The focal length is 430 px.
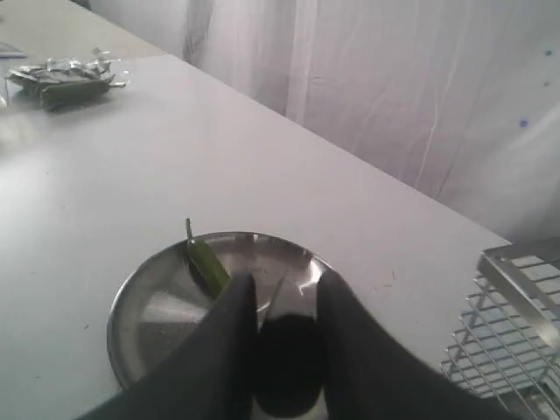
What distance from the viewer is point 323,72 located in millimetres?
949

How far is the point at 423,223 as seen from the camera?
730 millimetres

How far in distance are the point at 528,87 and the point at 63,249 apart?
0.683 meters

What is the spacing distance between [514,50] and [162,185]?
57.5 centimetres

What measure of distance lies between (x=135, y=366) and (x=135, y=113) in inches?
24.52

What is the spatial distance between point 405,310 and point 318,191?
278 millimetres

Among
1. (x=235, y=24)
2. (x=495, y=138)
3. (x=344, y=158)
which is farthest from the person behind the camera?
(x=235, y=24)

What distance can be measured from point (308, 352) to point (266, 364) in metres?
0.010

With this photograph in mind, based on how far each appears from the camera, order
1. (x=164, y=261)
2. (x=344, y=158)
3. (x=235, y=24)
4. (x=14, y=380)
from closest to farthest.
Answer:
(x=14, y=380), (x=164, y=261), (x=344, y=158), (x=235, y=24)

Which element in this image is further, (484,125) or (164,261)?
(484,125)

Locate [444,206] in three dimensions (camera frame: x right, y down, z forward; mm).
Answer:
(303, 29, 792)

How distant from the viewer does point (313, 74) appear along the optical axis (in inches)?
38.37

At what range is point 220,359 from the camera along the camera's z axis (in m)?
0.075

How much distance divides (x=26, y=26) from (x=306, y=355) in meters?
1.424

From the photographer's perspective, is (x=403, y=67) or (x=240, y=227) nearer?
(x=240, y=227)

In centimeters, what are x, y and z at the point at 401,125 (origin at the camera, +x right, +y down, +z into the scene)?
(23.7, -12.6, 84.0)

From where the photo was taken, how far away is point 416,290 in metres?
0.585

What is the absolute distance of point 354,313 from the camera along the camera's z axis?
9.0 cm

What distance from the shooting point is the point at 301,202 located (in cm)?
72.4

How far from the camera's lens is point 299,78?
1.014 metres

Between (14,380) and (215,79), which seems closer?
(14,380)

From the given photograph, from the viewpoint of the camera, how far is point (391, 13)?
0.773m

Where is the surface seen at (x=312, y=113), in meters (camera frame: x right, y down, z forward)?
(0.079, -0.182, 1.019)
